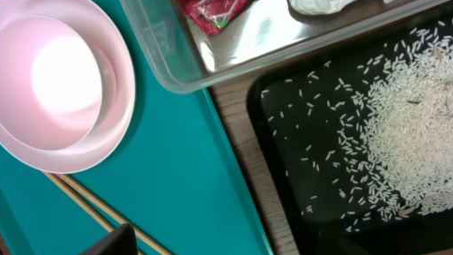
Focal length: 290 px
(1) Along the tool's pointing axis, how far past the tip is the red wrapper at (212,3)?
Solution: Along where the gripper points, the separation between its tips and the red wrapper at (212,3) is 206 mm.
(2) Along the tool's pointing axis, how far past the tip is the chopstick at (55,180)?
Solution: Along where the gripper points, the separation between its tips and the chopstick at (55,180) is 200 mm.
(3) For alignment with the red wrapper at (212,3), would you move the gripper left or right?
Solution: With respect to the fingers, the red wrapper at (212,3) is located on the left.
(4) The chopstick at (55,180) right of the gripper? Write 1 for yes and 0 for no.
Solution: 0
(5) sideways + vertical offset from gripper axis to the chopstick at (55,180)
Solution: In the tool frame, pointing the fingers straight at the chopstick at (55,180) calls for a shift of 194 mm left and 110 mm down.
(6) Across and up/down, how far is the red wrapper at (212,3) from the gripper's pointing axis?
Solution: The in-plane displacement from the gripper axis to the red wrapper at (212,3) amounts to 12 mm left and 72 mm up.
